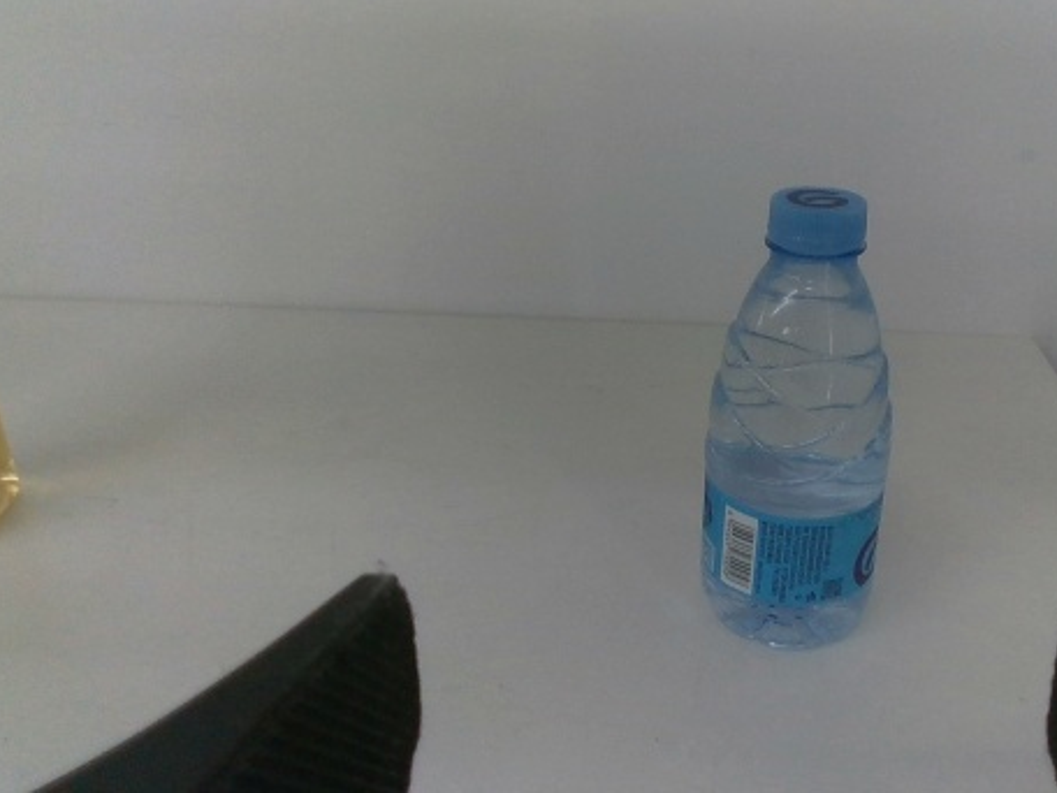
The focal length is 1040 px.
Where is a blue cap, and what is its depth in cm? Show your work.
Position in the image: (817, 214)
Endpoints: (770, 222), (865, 222)
Size in pixels = 865 − 770 = 95 px
Physical size ≈ 3.0 cm
Depth = focal length × physical size ÷ size in pixels = 1040 × 3.0 ÷ 95 = 32.8 cm
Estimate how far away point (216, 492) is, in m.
0.46
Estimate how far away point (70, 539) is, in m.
0.43
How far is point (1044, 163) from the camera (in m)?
0.59
